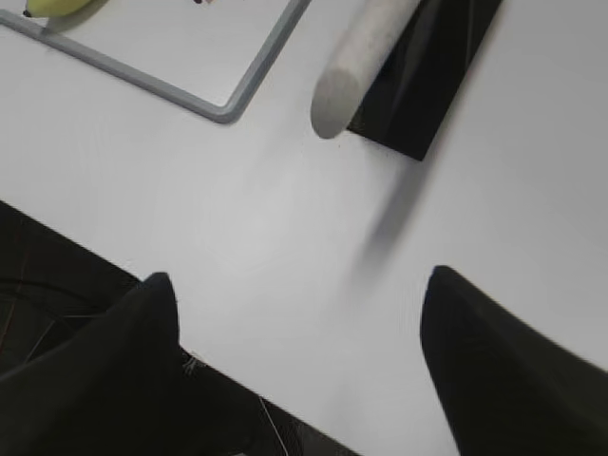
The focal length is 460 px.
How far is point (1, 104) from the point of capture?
347 mm

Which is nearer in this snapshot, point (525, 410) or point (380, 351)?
point (525, 410)

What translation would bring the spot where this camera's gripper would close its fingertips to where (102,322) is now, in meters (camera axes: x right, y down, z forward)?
(-0.039, -0.004, -0.029)

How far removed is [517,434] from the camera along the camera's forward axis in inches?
2.93

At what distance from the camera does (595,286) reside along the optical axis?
0.954 ft

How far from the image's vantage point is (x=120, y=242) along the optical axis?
1.027 ft

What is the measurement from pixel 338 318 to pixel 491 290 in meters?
0.097

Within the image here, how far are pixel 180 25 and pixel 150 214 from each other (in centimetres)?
14.7

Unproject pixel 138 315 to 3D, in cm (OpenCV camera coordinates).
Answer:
(-3.4, 2.1, 9.5)

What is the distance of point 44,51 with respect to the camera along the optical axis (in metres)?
0.359

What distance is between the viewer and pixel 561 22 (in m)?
0.344

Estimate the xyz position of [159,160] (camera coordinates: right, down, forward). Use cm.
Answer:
(-10.3, -3.6, 32.9)

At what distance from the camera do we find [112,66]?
34.7 centimetres

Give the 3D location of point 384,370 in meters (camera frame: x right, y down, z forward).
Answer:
(0.047, 0.097, 0.283)

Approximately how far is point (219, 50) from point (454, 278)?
288mm

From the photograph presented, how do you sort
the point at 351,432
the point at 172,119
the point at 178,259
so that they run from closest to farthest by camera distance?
the point at 351,432 < the point at 178,259 < the point at 172,119

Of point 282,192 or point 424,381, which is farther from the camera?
point 282,192

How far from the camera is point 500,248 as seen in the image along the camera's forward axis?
300mm

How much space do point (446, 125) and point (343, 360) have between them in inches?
6.82

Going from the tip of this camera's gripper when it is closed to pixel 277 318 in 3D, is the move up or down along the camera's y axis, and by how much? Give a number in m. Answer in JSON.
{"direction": "down", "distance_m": 0.043}

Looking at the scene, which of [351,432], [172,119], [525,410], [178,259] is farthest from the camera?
[172,119]

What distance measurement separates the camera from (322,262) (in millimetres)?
303

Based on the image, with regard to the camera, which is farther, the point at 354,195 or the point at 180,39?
the point at 180,39

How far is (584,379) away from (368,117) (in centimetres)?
24.7

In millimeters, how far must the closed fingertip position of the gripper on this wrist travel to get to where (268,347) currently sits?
180

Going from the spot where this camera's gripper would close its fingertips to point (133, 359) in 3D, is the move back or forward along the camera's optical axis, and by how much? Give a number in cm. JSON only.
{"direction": "back", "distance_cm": 2.9}

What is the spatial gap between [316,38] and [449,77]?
0.334ft
